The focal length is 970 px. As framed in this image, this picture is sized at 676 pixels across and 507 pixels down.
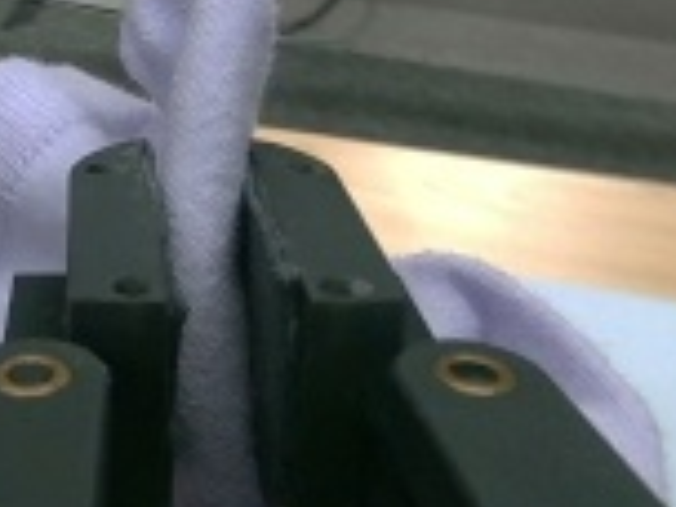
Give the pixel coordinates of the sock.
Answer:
[189, 24]

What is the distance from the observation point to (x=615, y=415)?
10.0cm

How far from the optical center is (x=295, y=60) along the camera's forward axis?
5.022 feet

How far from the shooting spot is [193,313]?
0.296 ft

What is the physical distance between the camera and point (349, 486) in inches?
3.22

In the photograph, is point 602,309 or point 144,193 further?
point 602,309

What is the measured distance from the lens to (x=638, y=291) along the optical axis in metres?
0.36

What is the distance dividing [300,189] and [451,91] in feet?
4.74

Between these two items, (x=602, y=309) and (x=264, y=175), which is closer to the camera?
(x=264, y=175)

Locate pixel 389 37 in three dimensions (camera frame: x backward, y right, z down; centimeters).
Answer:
(-159.6, 7.8, -34.9)

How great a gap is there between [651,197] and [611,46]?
1.30 m

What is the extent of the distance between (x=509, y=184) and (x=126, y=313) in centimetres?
33.1

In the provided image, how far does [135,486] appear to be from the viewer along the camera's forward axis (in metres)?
0.08

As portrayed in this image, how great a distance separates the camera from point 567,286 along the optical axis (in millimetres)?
332

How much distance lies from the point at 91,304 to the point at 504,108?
1.46m

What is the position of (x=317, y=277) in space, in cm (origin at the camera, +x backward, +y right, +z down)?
(-8.0, -0.2, 0.2)

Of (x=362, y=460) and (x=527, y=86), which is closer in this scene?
(x=362, y=460)

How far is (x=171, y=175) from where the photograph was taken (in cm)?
9.4
